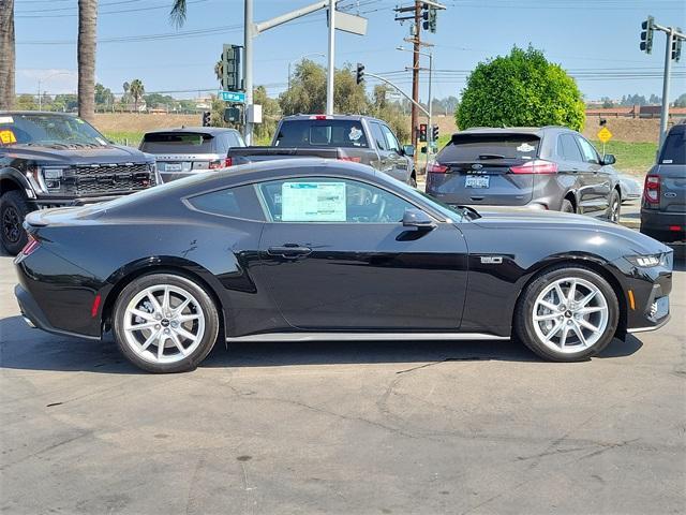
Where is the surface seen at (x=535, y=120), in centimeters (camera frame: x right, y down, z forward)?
(885, -629, 3478)

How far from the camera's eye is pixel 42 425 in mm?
4406

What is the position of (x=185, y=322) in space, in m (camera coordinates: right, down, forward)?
(-1.10, 0.45, 5.29)

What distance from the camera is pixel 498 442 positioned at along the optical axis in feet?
13.4

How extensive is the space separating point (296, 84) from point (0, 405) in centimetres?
5993

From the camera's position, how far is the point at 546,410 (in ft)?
15.0

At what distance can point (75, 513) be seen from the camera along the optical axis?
11.1ft

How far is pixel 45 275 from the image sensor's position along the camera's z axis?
209 inches

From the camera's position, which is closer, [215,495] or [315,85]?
[215,495]

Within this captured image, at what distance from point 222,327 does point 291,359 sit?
58 cm

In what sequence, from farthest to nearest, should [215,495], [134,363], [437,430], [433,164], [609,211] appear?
[609,211], [433,164], [134,363], [437,430], [215,495]

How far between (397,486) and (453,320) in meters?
1.97

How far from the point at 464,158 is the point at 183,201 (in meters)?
5.16

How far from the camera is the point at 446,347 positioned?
19.3 ft

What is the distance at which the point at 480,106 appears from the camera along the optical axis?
3616cm

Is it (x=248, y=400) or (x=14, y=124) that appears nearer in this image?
(x=248, y=400)

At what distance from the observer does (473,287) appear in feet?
17.5

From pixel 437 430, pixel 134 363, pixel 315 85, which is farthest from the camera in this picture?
pixel 315 85

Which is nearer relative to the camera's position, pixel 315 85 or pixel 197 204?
pixel 197 204

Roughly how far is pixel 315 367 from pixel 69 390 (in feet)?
5.51

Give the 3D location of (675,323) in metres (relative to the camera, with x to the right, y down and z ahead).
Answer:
(2.98, 0.59, 6.77)

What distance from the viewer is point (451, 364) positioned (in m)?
5.48

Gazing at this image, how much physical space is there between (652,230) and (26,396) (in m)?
7.71
